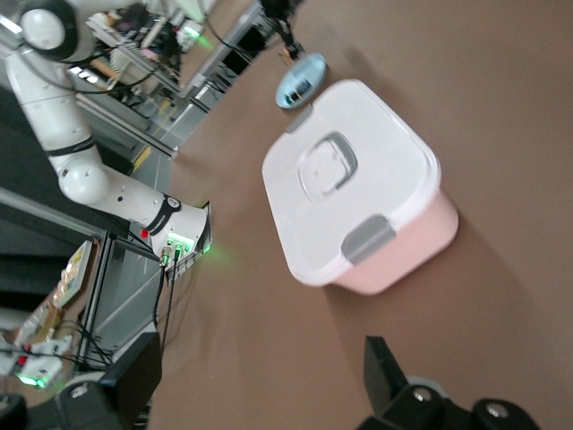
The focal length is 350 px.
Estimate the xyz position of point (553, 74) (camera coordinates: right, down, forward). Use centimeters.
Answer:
(38.6, -20.6, 50.0)

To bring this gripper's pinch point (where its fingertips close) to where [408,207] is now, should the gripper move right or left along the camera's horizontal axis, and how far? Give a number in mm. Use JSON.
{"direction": "right", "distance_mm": 144}

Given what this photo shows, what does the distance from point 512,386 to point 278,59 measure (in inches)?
45.91

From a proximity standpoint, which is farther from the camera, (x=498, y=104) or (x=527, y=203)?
(x=498, y=104)

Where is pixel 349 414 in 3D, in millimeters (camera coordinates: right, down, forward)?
(86, 279, 485)

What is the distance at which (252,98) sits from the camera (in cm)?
124.1

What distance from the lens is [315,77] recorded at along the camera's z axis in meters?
0.964

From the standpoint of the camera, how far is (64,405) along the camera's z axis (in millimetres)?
97

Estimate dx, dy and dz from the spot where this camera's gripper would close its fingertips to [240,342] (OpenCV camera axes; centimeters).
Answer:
(-8.8, 19.9, 54.6)

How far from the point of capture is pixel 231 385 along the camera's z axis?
0.673 metres

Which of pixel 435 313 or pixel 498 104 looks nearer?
pixel 435 313

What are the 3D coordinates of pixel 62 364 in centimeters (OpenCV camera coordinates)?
(-88.7, 57.8, 134.4)

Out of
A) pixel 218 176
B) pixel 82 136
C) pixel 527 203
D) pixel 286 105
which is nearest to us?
pixel 527 203

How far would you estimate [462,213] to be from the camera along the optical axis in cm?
50.3

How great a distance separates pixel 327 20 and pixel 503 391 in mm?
1101

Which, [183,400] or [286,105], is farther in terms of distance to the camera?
[286,105]

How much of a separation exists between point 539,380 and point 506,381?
0.102 feet

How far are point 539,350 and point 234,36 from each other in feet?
6.665

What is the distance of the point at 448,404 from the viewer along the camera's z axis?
0.102 metres

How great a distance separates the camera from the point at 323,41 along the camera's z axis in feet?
3.461

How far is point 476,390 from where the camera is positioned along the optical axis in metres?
0.396

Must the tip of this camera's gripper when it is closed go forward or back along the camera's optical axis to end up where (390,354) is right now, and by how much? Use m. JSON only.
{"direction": "back", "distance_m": 0.033}

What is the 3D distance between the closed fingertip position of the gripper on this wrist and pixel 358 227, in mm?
272

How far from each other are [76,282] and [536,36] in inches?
73.68

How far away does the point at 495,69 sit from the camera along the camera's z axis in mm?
574

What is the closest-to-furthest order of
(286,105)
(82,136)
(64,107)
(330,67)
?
(64,107), (82,136), (330,67), (286,105)

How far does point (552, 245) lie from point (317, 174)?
0.309 meters
